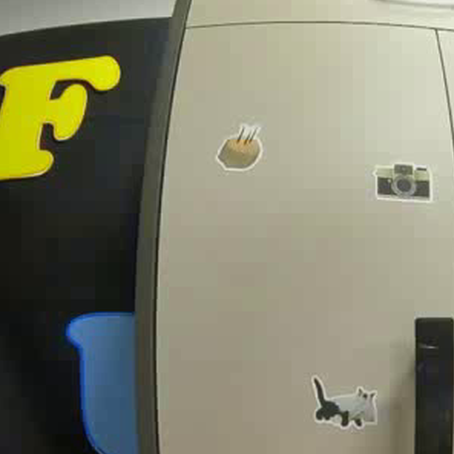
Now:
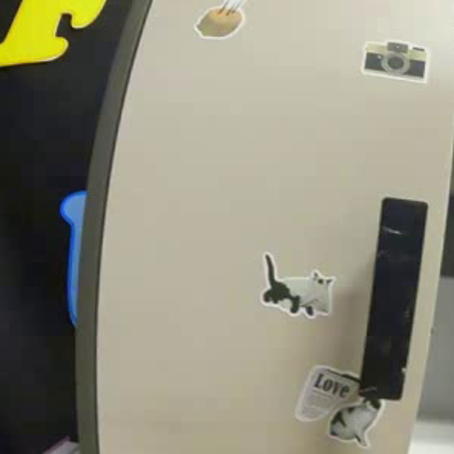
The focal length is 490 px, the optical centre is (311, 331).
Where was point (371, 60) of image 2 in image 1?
[382, 185]
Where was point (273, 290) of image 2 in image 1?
[324, 409]
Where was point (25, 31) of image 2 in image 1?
[7, 142]
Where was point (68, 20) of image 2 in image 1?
[50, 131]
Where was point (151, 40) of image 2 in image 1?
[174, 172]
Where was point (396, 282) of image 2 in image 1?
[435, 390]
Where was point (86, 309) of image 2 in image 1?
[146, 434]
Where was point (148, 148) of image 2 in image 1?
[188, 282]
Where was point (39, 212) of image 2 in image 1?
[42, 335]
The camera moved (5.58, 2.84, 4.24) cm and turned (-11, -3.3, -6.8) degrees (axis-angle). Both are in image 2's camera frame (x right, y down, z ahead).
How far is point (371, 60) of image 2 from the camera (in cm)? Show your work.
Same point in image 1: (382, 185)
Lens distortion: too large to triangulate
Depth by eye ≈ 31.5 cm
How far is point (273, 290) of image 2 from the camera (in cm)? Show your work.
Same point in image 1: (324, 409)
Lens distortion: too large to triangulate
Depth by eye ≈ 34.9 cm
